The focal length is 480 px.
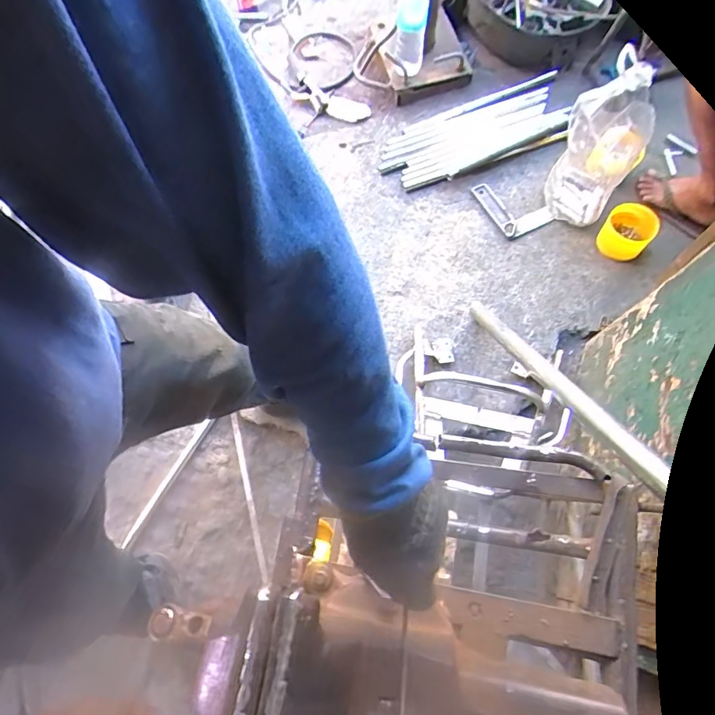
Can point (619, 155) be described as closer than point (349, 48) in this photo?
Yes

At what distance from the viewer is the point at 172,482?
3.669ft

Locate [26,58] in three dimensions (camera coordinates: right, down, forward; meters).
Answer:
(-0.089, -0.081, 0.129)

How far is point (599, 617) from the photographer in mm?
513

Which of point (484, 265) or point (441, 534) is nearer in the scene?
point (441, 534)

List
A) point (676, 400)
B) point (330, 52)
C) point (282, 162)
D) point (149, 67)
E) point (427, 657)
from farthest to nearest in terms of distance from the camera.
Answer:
point (330, 52) > point (676, 400) > point (427, 657) > point (282, 162) > point (149, 67)

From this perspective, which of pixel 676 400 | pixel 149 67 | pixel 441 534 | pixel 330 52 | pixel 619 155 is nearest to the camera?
pixel 149 67

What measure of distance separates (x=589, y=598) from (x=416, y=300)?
0.805 meters

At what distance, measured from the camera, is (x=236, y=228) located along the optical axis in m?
0.184

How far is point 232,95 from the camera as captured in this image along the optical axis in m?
0.158

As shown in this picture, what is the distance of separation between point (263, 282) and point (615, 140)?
1198mm

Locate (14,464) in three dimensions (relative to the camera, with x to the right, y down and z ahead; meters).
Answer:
(-0.190, 0.059, 0.265)

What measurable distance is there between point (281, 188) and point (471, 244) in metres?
1.111

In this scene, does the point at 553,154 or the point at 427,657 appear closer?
the point at 427,657

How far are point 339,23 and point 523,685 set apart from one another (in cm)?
159.1

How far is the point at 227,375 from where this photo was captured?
0.671 meters

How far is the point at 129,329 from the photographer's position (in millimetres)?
520

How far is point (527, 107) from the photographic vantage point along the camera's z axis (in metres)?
1.360

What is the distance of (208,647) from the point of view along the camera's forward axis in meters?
0.410

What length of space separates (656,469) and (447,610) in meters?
0.299

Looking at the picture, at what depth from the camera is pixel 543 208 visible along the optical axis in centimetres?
126.9

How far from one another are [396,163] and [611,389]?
80.0 cm

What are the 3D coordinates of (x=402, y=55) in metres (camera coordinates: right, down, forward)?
(0.123, -0.827, 1.313)
